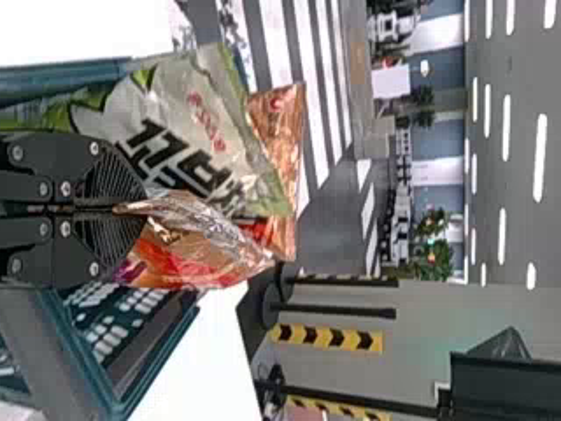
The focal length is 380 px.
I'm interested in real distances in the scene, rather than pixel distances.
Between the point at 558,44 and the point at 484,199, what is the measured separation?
6107 mm

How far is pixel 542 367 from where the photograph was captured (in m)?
1.59

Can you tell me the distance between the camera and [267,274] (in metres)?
2.79

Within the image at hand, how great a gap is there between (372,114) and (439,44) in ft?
24.06

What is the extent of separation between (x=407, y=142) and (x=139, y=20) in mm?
14151

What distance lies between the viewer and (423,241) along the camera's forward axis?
10.26 metres

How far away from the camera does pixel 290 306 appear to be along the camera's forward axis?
268.8 cm

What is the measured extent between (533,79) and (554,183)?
5.821 feet

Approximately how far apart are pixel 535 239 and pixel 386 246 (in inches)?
147.84

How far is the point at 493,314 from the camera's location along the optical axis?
2633mm

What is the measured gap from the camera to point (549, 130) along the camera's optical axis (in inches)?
206.59

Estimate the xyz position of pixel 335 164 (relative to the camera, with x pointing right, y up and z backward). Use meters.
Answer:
(0.720, 0.615, -5.078)

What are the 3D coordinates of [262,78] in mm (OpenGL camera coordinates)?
(-140, 979, -2797)

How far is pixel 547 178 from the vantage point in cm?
542.0

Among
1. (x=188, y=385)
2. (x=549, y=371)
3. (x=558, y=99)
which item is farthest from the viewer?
(x=558, y=99)

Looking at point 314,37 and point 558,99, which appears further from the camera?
point 558,99

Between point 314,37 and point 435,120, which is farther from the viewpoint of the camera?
point 435,120

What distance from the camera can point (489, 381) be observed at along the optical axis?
64.96 inches

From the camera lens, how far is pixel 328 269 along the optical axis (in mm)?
4582

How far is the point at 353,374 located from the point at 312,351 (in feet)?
1.02

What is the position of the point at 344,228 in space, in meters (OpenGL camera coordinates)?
(0.911, -0.265, -5.550)

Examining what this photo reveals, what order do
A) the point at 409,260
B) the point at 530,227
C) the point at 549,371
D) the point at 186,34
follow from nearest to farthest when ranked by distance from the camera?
1. the point at 549,371
2. the point at 186,34
3. the point at 530,227
4. the point at 409,260

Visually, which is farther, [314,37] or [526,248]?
[526,248]
